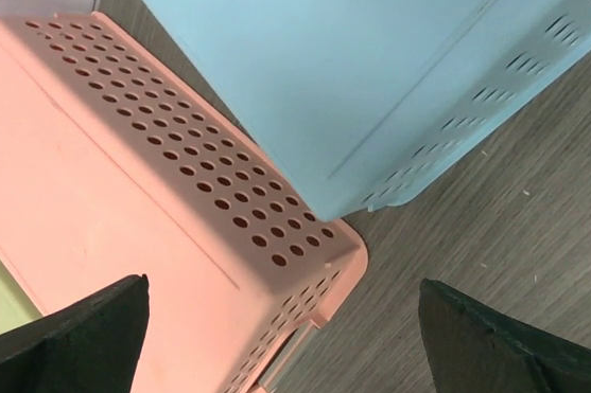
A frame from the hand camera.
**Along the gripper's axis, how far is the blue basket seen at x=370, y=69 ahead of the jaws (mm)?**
about 61 mm

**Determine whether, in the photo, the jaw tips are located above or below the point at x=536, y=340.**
above

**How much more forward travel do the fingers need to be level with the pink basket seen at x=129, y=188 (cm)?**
about 9.8 cm

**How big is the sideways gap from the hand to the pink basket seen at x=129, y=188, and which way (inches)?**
left by 3.4 in

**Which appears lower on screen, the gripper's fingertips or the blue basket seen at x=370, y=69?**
the gripper's fingertips

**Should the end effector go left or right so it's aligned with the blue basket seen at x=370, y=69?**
right

